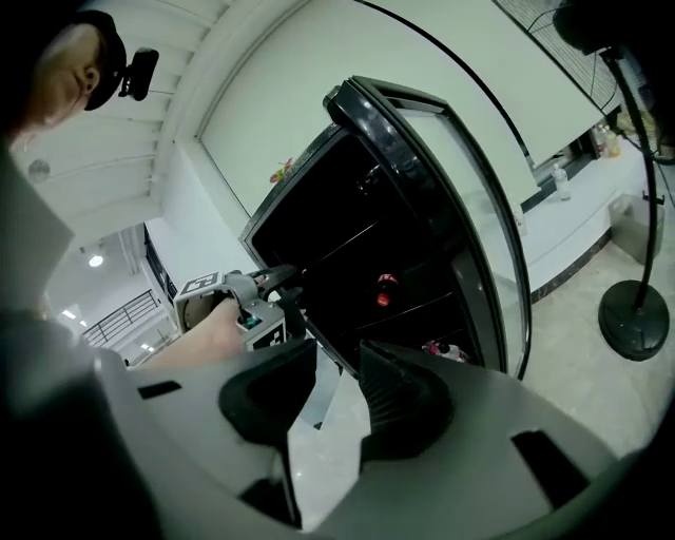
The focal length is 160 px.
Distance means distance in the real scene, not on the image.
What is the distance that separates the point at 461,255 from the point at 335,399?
1272mm

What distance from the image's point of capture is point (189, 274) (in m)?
1.556

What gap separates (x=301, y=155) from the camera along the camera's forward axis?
0.789 ft

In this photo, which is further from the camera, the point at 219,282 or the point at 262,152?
the point at 262,152

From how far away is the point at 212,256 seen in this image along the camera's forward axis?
1.238m

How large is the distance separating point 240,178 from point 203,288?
1.310 metres

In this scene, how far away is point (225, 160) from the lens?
104.5cm

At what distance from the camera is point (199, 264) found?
1382 millimetres

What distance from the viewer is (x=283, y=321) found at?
160mm

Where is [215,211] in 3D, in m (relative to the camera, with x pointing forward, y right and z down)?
(1.006, -0.927, -0.413)

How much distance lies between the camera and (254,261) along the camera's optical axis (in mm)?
376

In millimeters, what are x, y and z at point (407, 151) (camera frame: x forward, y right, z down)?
(144, 78, -125)

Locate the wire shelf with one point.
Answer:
(422, 307)

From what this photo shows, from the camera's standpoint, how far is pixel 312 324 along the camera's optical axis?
0.389 m

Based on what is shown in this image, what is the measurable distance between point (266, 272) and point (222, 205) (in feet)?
4.082

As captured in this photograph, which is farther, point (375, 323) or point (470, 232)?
point (375, 323)

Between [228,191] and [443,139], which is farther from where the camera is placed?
[228,191]

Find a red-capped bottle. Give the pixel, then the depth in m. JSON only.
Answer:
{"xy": [385, 297], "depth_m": 0.388}

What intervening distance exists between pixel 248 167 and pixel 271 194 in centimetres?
107.9
